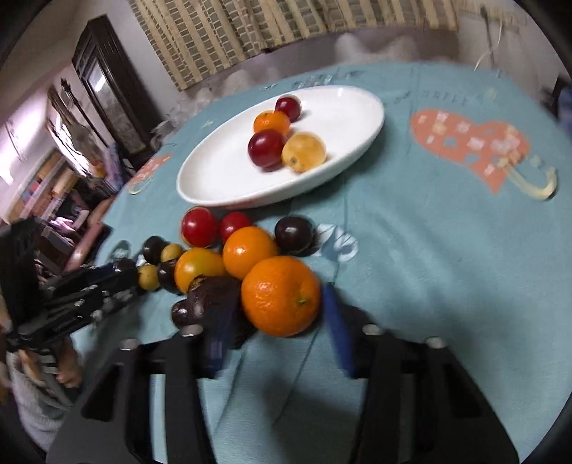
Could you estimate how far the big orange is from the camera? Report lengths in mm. around 100 millimeters
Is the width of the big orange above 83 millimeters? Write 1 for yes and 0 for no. 0
